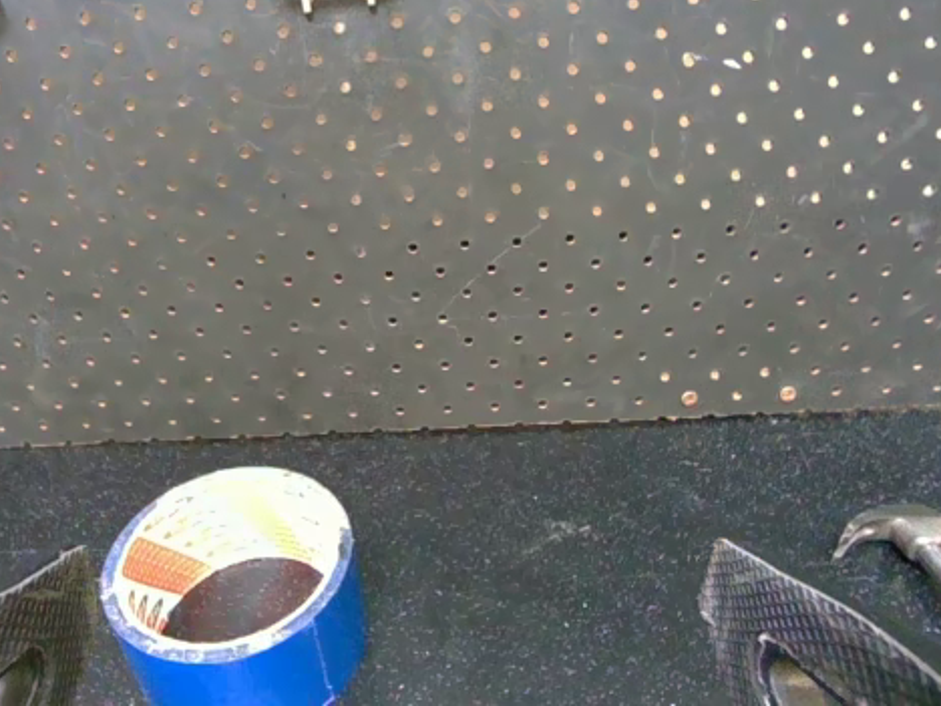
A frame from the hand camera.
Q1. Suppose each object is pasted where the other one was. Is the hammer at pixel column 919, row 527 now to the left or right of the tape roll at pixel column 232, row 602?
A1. Left

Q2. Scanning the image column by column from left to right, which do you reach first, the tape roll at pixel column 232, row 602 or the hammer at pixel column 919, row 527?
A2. The tape roll

